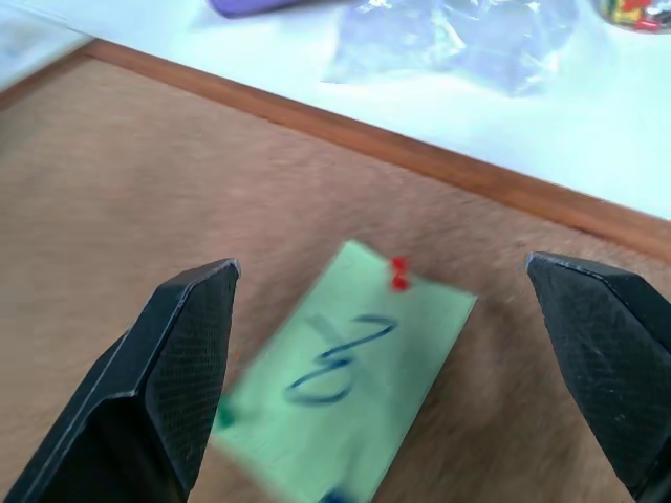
The segment joining the light-green note located at (346, 398) and the point at (611, 390) has a length of 75 millimetres.
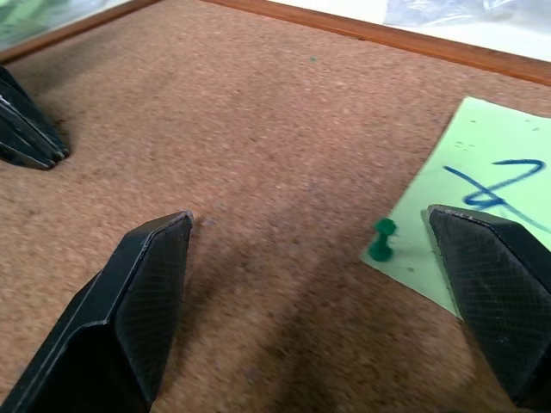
The segment joining the green note located at (482, 198) and the small green pushpin located at (380, 240) has a length of 40 millimetres.
